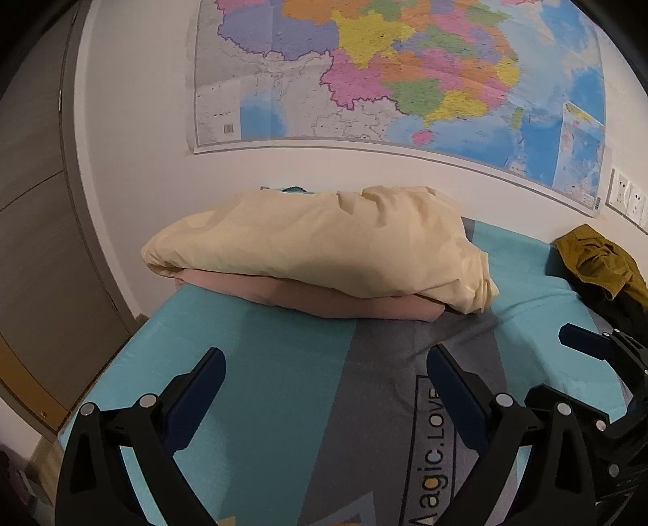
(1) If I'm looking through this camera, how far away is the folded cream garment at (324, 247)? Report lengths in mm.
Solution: 235 mm
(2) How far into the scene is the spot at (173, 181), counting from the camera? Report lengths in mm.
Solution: 563 mm
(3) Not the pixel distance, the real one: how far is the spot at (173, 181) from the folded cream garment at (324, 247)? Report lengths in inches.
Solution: 22.9 in
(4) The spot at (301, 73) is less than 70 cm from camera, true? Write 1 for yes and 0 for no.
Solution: 1
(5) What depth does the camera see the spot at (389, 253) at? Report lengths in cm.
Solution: 22.3 cm
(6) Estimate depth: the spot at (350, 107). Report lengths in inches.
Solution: 14.2 in
